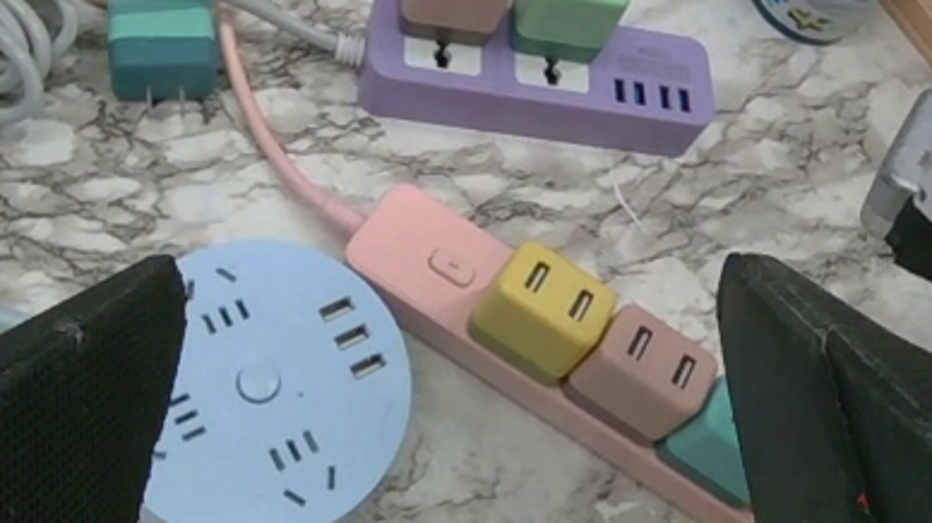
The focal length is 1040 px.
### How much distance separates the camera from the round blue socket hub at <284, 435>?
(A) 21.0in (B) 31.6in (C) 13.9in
(C)

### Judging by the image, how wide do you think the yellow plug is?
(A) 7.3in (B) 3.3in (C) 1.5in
(C)

